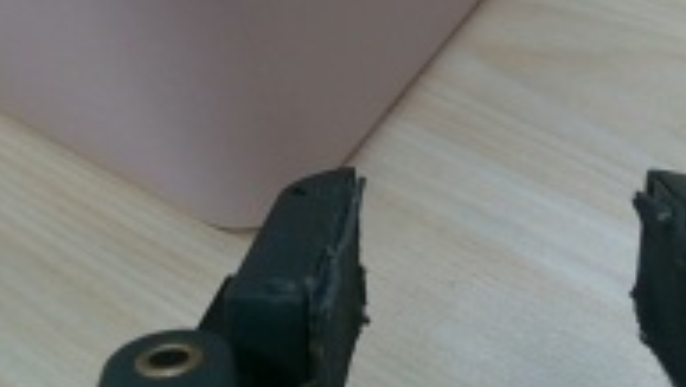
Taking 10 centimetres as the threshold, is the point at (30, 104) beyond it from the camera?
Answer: yep
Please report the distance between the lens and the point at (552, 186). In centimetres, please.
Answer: Somewhere near 18.2 centimetres.
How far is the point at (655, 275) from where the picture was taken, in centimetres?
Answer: Approximately 9.1 centimetres.
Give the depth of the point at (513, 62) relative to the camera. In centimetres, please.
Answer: It's 20.7 centimetres away.
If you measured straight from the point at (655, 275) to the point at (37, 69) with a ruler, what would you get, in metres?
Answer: Straight line: 0.135 metres.
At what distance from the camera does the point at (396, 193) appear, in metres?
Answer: 0.186 metres or so.
